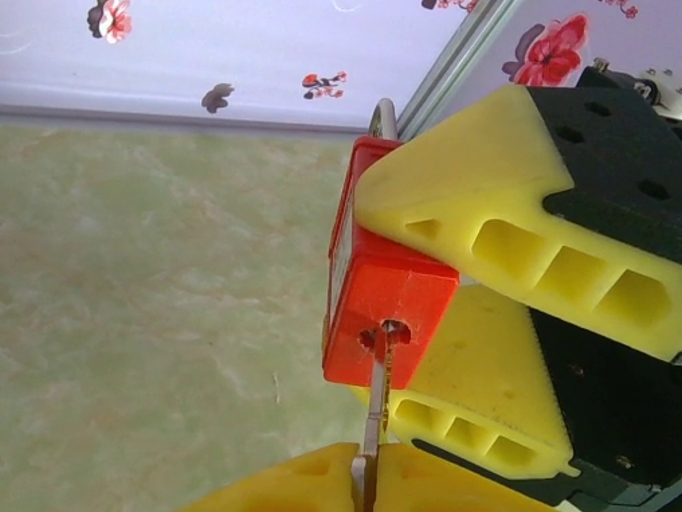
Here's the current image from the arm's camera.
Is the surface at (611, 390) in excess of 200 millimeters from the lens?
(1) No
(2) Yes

1

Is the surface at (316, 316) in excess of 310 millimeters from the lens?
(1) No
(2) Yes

2

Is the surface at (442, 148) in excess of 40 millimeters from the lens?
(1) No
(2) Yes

2

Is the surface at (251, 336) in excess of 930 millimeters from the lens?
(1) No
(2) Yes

1

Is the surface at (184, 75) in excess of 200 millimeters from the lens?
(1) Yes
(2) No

1

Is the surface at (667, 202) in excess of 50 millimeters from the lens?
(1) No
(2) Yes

2

